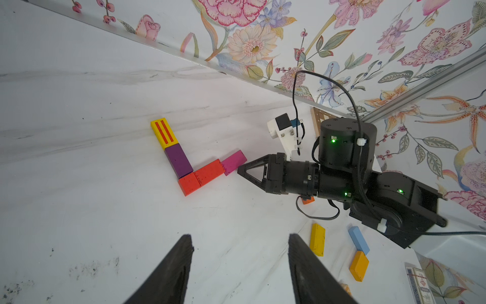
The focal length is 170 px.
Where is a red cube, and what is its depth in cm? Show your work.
Position in the image: (189, 184)
Endpoints: (181, 188), (197, 179)
Apparent size = √((197 - 181)² + (188 - 179)²) = 18 px
Physical size ≈ 3.2 cm
Distance from the camera = focal length · physical size / apparent size = 170 · 3.2 / 18 = 30.2 cm
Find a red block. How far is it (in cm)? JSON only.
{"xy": [210, 172], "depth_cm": 33.9}
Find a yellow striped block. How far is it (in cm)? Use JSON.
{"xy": [163, 133], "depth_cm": 32.8}
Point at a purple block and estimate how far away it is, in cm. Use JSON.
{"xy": [178, 161], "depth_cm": 32.0}
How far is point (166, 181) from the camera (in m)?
0.310
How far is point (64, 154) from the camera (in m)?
0.259
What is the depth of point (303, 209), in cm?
42.1
